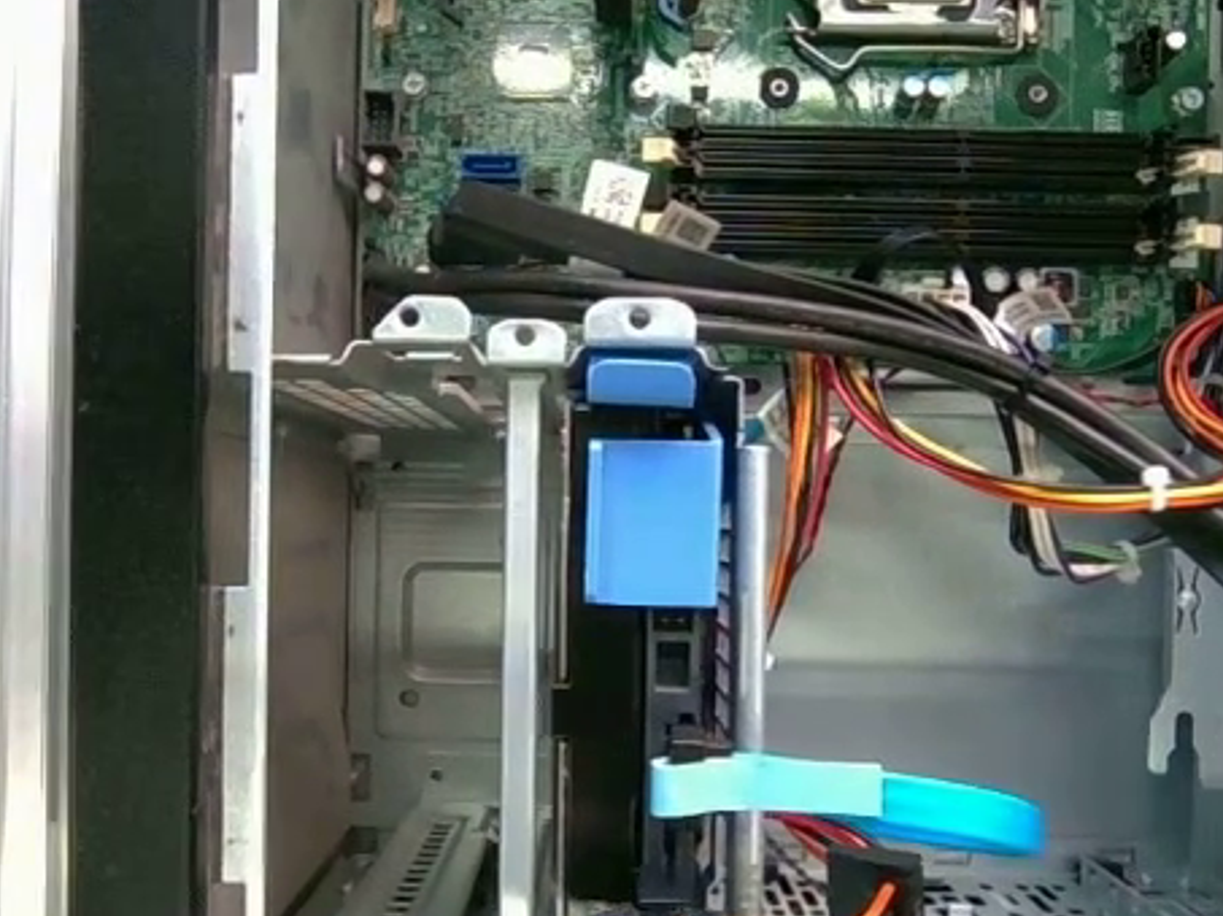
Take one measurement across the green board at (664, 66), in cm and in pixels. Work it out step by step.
Physical span ≈ 24.5 cm
Edge pixels: (368, 66), (1205, 66)
Apparent span = 1205 - 368 = 837 px
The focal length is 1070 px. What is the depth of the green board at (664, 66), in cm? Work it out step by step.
Depth = focal length · physical span / apparent span = 1070 · 24.5 / 837 = 31.3 cm
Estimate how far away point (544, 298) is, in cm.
24.4
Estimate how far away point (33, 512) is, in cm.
32.4
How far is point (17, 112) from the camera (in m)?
0.324
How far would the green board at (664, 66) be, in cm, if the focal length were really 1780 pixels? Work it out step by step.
Depth = focal length · physical span / apparent span = 1780 · 24.5 / 837 = 52.1 cm
